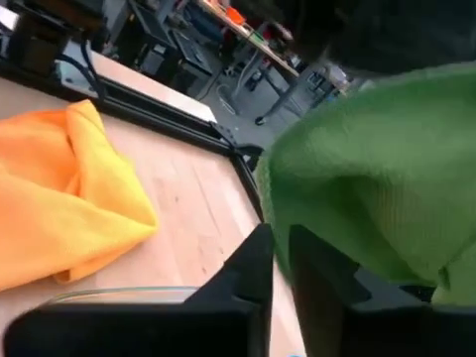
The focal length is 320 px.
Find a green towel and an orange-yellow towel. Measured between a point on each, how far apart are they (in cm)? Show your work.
Green towel: pixel (416, 172), depth ≈ 10.9 cm
Orange-yellow towel: pixel (41, 207), depth ≈ 27.2 cm
Difference in the image plane ≈ 23.5 cm
Depth difference = 27.2 - 10.9 = 16.3 cm
Straight-line distance = √(difference in the image plane² + depth difference²) = √(23.5² + 16.3²) = 28.6 cm
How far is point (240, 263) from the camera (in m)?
0.07
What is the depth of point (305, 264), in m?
0.08
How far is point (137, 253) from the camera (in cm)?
34.1
